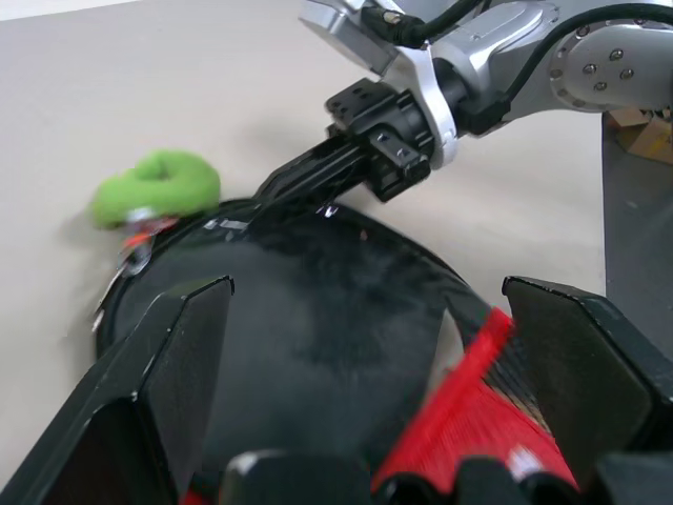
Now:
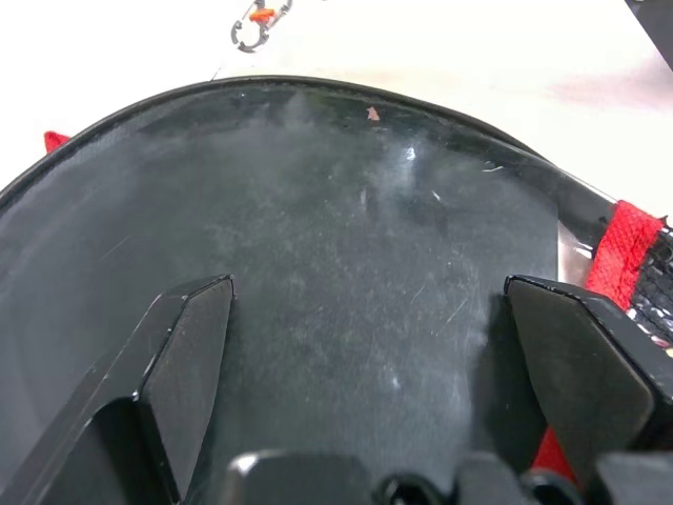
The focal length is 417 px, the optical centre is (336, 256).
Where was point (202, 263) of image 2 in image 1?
[276, 270]
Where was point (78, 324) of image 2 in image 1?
[207, 278]
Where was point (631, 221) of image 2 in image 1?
[499, 320]
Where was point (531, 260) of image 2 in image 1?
[445, 325]
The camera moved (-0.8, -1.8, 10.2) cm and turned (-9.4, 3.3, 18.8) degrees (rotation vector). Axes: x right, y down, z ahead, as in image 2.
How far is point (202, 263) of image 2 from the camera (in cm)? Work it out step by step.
Match in image 1: (276, 270)
Lens distortion: small
Without the rotation = (276, 270) rotated by (9.4, -3.3, -18.8) degrees = (248, 225)
Parallax in x = 248 - 202 = 46 px
Pixels from centre = 248 - 336 = -88 px
Depth = (focal length × move right - pixels from centre × move ahead) / parallax = (417 × (-0.8) - (-88) × 10.2) / 46 = (-333.6 - (-897.6)) / 46 = 564 / 46 = 12.3 cm
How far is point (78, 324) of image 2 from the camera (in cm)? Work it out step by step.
Match in image 1: (207, 278)
Lens distortion: small
Without the rotation = (207, 278) rotated by (9.4, -3.3, -18.8) degrees = (184, 256)
Parallax in x = 184 - 78 = 106 px
Pixels from centre = 184 - 336 = -152 px
Depth = (focal length × move right - pixels from centre × move ahead) / parallax = (417 × (-0.8) - (-152) × 10.2) / 106 = (-333.6 - (-1550.4)) / 106 = 1216.8 / 106 = 11.5 cm
